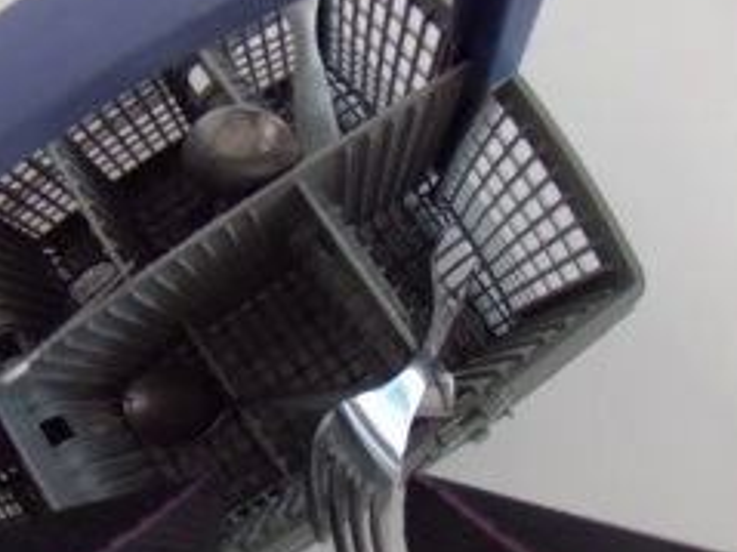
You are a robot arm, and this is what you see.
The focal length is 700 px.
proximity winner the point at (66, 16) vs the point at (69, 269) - the point at (66, 16)
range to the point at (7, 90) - 6.7 centimetres
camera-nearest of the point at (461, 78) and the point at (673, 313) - the point at (461, 78)
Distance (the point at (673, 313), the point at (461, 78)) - 17.1 centimetres
